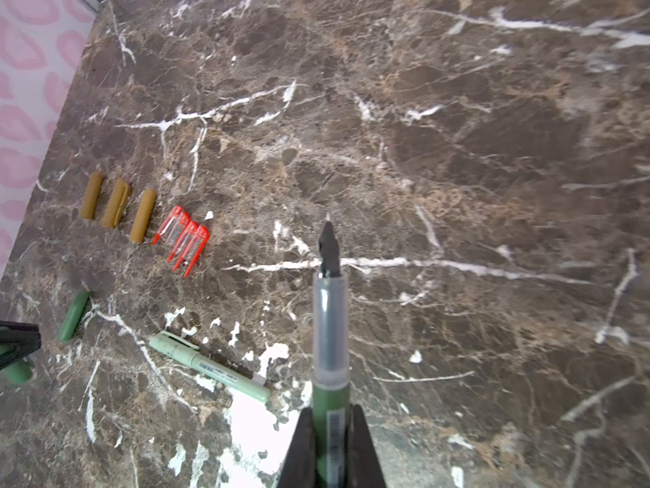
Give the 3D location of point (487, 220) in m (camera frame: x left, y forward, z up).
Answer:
(-0.113, 0.190, 0.016)

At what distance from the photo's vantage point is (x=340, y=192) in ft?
0.771

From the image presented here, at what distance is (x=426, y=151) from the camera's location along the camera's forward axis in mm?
214

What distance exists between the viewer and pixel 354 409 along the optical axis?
3.37 inches

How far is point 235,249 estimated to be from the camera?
0.266 metres

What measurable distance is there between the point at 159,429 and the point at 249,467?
0.345 ft

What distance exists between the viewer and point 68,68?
0.500 metres

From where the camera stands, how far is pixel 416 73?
0.229 metres

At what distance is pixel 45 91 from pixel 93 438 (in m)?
0.539

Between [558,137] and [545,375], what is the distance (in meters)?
0.145

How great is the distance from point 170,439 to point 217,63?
37.6cm

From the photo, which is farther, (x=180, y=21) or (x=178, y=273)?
(x=180, y=21)

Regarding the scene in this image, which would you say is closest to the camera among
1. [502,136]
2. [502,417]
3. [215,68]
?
[502,417]

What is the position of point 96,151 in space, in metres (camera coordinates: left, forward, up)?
(0.321, 0.386, 0.122)

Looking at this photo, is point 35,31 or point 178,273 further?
point 35,31

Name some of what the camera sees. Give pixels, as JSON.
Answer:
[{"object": "bare pen", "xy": [330, 330]}]

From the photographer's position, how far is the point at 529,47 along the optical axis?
19.9 centimetres

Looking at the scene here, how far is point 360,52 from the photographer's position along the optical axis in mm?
254
